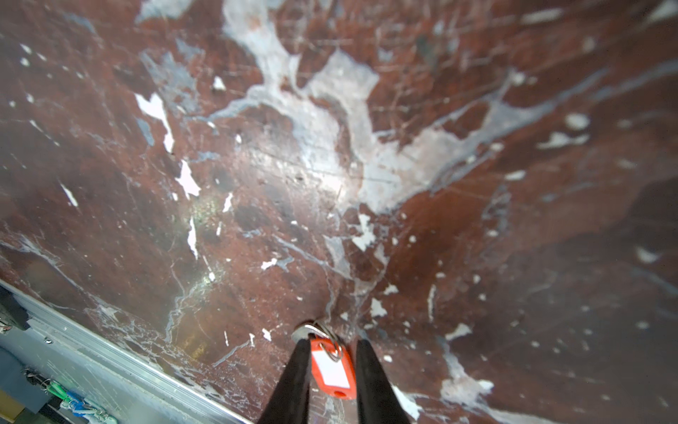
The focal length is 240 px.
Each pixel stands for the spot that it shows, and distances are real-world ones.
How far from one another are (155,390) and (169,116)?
0.308 metres

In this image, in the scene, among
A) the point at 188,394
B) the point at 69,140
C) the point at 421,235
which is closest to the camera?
the point at 421,235

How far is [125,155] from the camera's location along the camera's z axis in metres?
0.091

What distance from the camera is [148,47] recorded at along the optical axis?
0.217ft

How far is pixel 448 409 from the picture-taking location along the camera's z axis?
108 mm

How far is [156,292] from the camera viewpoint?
142 millimetres

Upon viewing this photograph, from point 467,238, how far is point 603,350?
0.170ft

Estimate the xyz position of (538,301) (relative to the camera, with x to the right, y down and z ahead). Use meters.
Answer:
(0.059, 0.023, 0.068)

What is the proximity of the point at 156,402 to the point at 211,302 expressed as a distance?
0.264 metres

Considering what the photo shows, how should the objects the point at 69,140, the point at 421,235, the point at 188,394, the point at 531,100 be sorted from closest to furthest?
1. the point at 531,100
2. the point at 421,235
3. the point at 69,140
4. the point at 188,394

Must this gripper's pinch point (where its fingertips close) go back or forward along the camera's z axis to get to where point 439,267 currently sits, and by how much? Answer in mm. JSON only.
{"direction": "back", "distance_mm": 22}

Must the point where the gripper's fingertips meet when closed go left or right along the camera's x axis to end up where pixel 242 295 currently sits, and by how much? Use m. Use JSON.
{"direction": "left", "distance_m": 0.041}

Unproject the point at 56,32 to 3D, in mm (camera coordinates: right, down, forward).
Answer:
(-84, -52, 73)

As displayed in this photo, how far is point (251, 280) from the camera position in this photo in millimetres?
106

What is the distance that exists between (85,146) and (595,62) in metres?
0.155

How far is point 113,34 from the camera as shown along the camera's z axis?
6.7 cm

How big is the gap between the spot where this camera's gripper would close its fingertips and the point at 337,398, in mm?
65

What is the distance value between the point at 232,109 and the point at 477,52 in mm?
60

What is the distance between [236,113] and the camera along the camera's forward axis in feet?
0.223

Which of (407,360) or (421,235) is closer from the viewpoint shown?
(421,235)

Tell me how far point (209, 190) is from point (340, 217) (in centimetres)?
4.9

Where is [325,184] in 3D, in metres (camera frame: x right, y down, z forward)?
(-0.001, -0.008, 0.070)

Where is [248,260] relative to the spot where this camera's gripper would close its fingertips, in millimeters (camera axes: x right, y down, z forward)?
(-33, -32, 5)

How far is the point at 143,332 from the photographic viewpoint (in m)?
0.184

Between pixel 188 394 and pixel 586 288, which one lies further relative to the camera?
pixel 188 394

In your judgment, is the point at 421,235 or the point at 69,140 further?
the point at 69,140

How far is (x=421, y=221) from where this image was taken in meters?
0.067
